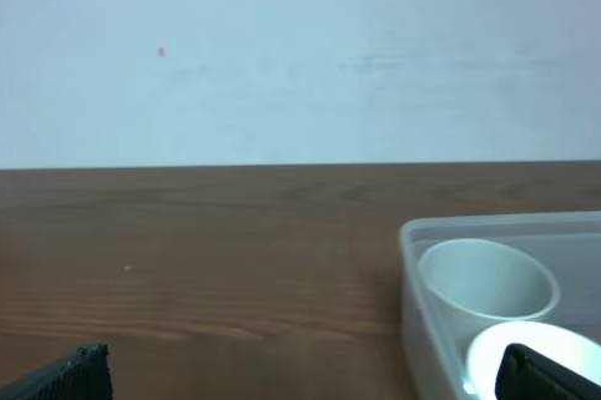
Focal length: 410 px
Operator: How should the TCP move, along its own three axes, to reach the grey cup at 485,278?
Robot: 129 mm right / 87 mm down / 166 mm forward.
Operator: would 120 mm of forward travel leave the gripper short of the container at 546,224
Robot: Yes.
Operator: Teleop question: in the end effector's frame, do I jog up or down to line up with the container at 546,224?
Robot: Down.
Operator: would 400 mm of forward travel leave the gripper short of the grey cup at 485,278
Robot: No.
